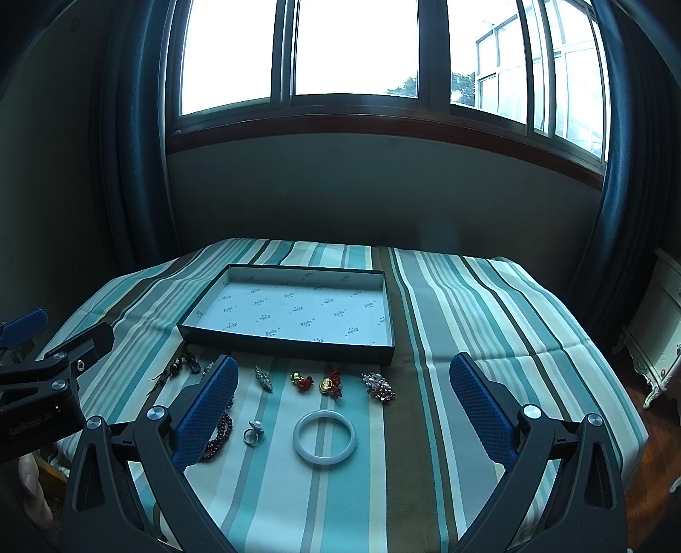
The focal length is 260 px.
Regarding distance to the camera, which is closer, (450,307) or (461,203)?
(450,307)

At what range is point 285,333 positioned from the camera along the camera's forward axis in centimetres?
39.7

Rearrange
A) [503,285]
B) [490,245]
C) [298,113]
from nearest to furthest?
[503,285]
[298,113]
[490,245]

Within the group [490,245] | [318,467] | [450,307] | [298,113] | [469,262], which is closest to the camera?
[318,467]

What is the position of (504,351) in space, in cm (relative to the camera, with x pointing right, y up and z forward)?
(26.6, -12.0, 34.9)

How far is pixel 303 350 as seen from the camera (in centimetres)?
34.0

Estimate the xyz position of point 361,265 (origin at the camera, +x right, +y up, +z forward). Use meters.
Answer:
(0.051, 0.028, 0.626)

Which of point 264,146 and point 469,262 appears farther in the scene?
point 264,146

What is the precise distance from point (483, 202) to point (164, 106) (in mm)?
1423

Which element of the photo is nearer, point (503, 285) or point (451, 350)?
point (451, 350)

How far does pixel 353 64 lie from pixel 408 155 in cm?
46.8

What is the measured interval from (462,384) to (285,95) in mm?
1076

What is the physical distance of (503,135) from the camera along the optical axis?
75.2 centimetres

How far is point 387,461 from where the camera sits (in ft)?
0.72

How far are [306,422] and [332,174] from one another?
0.81 m

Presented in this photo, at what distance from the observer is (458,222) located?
2.984 feet

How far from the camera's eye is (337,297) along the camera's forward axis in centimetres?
48.6

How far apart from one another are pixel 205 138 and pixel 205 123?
3.90 inches

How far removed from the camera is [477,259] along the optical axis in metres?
0.70

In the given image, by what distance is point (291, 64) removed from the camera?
75.6 cm

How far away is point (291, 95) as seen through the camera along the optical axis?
83.2cm

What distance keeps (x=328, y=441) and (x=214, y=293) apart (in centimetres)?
35.6

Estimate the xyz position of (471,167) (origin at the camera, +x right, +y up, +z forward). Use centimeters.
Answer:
(47.3, 40.1, 80.2)
